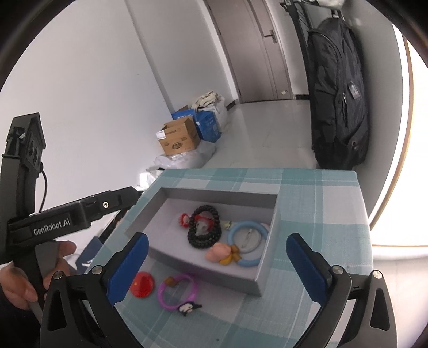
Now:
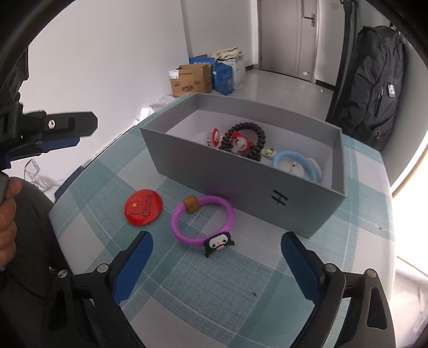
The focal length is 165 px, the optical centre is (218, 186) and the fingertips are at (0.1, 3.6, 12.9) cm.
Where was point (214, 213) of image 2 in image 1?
[188, 285]
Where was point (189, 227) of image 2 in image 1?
[172, 297]
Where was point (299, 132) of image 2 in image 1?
[245, 205]
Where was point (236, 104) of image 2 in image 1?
[191, 193]
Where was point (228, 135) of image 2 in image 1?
[192, 219]
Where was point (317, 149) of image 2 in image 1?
[264, 213]
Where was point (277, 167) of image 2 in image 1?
[229, 245]
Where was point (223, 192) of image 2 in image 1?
[190, 271]
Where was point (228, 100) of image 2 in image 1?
[185, 190]
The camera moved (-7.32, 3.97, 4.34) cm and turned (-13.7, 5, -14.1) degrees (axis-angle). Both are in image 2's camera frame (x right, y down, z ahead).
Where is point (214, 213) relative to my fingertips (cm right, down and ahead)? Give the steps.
Match in image 1: (188, 285)
Lens distortion: too large to triangulate
Depth by eye ~ 15.0 cm
Right of the camera = (x - centre x) * depth / focal length = (214 - 218) * 15.0 / 165 = -0.4 cm
Down from the camera = (y - centre y) * depth / focal length = (213 - 186) * 15.0 / 165 = 2.5 cm
From the fingertips = (right, down, depth) - fingertips = (-0.4, 2.5, 15.0) - (0.1, 3.6, 12.9) = (-0.5, -1.1, 2.1) cm
Between the fingers? no
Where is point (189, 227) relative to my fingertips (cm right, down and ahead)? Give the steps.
Match in image 1: (172, 297)
Lens distortion: too large to triangulate
Depth by eye ~ 14.2 cm
Right of the camera ~ -2.5 cm
Down from the camera ~ 3.7 cm
From the fingertips = (right, down, depth) - fingertips = (-2.5, 3.7, 14.2) - (0.1, 3.6, 12.9) = (-2.6, 0.1, 1.3) cm
Between the fingers? maybe
